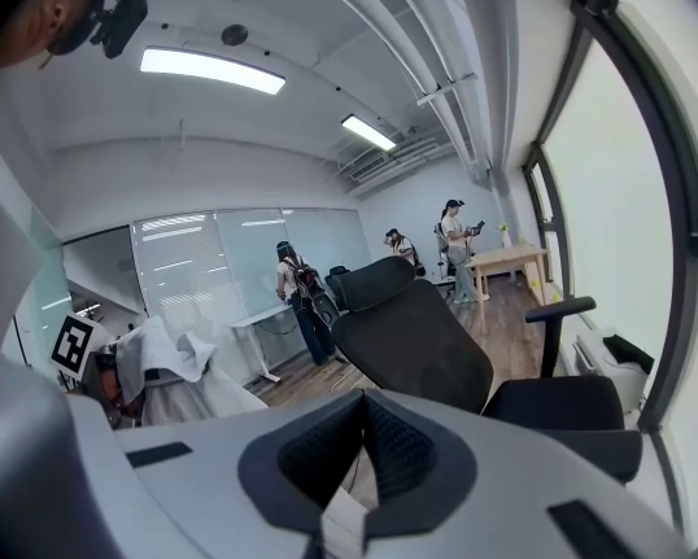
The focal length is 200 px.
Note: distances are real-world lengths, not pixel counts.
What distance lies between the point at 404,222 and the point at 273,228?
9.283 ft

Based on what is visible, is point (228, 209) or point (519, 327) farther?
point (228, 209)

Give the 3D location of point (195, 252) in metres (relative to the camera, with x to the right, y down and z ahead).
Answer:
(-1.979, -0.371, 2.200)

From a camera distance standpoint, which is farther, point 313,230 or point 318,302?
point 313,230

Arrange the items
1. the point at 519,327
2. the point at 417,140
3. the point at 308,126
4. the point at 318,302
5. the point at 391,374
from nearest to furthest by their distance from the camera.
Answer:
the point at 391,374, the point at 519,327, the point at 318,302, the point at 308,126, the point at 417,140

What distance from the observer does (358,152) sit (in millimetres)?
3869

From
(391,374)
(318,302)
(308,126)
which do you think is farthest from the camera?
(308,126)

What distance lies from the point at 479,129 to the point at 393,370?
2238 millimetres

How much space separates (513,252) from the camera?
1.624 meters

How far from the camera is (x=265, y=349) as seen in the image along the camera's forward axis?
8.300 ft

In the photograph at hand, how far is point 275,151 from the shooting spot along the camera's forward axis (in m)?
3.299

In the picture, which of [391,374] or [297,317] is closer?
[391,374]

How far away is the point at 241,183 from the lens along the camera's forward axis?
2784mm

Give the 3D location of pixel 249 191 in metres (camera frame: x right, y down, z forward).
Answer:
(-1.592, -1.415, 2.869)

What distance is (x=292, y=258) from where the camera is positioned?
2.466 meters

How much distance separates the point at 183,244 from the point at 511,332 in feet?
12.604

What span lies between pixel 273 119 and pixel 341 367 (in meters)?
3.525

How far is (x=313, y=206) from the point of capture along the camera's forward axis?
3.831 metres

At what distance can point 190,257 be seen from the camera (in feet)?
7.023

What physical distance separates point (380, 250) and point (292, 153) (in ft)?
9.710

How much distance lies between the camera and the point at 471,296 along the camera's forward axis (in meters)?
2.624

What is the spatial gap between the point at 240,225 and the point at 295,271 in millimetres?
1237

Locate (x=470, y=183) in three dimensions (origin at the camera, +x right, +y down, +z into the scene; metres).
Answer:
(2.369, -1.954, 3.297)
